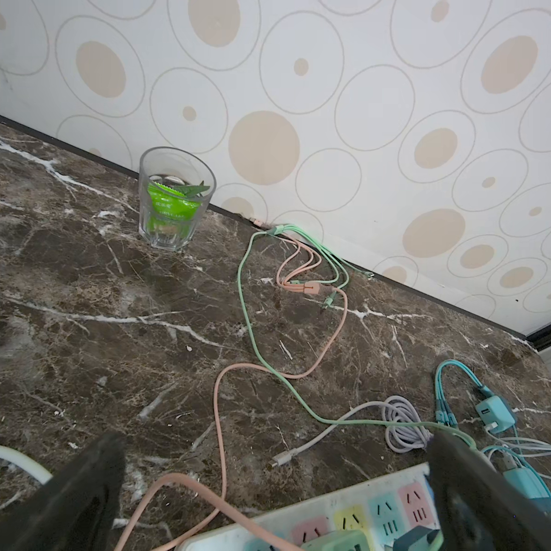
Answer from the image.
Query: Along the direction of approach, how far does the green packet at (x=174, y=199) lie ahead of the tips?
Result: Approx. 27.3 cm
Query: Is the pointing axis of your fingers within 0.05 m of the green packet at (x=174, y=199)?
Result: No
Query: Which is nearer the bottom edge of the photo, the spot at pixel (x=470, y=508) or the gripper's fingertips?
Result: The spot at pixel (x=470, y=508)
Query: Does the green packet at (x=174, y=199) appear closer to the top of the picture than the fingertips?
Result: Yes
